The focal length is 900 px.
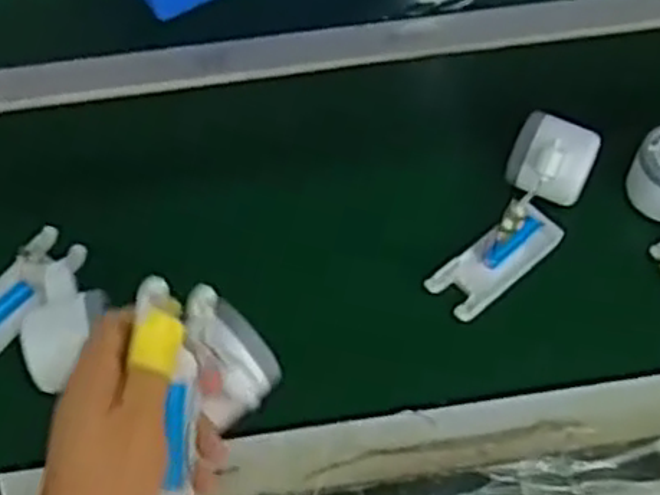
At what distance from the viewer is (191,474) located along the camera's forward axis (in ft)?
1.489

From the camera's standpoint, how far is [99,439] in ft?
1.303

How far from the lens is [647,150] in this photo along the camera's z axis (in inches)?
25.17

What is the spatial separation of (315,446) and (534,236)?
0.218m

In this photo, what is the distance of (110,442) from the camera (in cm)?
39.8

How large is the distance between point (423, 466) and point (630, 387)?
14.8 cm

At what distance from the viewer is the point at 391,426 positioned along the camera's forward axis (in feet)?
1.960

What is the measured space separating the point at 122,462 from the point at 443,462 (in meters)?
0.250

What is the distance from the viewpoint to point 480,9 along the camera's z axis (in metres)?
0.782

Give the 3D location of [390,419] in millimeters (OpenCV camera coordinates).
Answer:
(40, 113, 601)

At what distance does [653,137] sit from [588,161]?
0.053m

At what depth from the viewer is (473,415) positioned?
594 millimetres

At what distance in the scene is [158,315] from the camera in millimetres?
431

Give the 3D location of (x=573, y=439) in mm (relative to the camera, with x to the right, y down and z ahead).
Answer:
(156, 123, 584)

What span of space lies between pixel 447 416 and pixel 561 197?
0.576 ft

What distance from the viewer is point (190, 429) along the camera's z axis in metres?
0.457

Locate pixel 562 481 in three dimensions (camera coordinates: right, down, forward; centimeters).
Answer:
(14.7, 14.7, 57.2)
